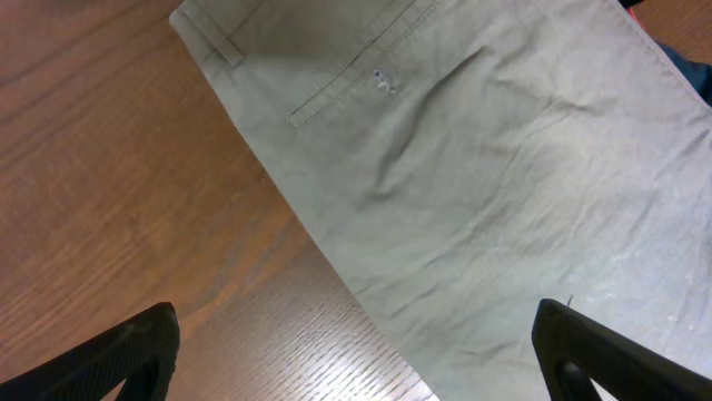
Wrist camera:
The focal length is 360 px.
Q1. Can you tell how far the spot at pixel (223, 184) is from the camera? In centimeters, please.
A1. 28.6

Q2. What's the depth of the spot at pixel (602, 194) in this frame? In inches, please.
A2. 10.4

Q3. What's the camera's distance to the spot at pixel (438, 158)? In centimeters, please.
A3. 25.1

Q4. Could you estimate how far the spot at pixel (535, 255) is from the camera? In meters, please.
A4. 0.264

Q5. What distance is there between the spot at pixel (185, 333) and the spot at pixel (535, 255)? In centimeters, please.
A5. 27.8

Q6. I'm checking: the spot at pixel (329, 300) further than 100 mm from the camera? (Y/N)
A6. Y.

